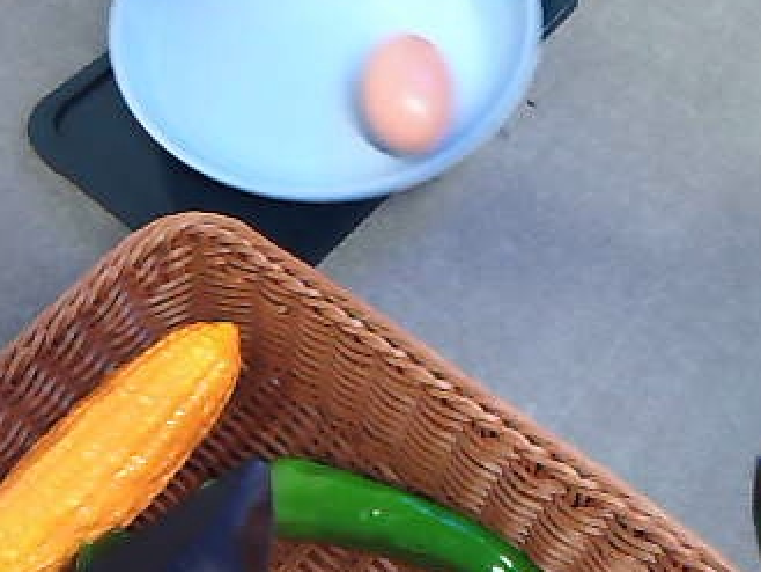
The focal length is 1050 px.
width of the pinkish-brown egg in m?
0.049
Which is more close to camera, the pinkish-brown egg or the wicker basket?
wicker basket
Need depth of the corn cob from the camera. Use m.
0.394
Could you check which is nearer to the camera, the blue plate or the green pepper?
green pepper
